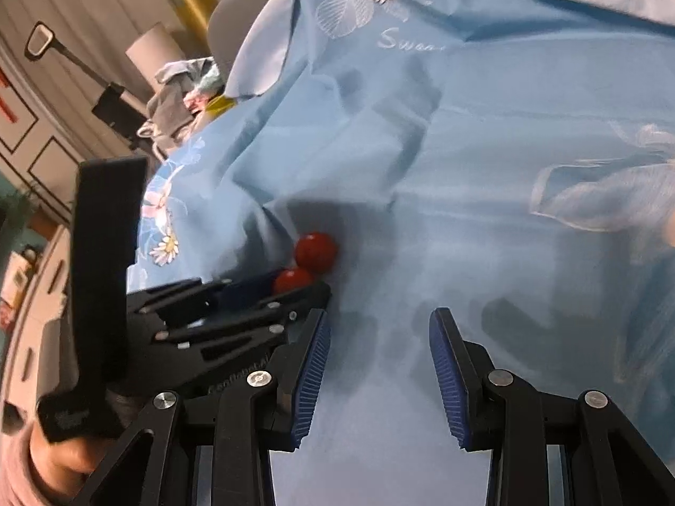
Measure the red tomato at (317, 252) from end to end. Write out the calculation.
Actual size ≈ 2.8 cm
Edge pixels: (295, 245), (335, 258)
Size in the image = √((335 − 295)² + (258 − 245)²) = 42 px
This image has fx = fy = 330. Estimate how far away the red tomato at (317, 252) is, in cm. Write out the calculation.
Depth = focal length × actual size / size in the image = 330 × 2.8 / 42 = 22.0 cm
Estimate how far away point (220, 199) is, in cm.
28.9
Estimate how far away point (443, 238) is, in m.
0.188
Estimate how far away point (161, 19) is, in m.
0.785
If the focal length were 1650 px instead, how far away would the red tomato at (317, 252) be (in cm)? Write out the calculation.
Depth = focal length × actual size / size in the image = 1650 × 2.8 / 42 = 110.0 cm
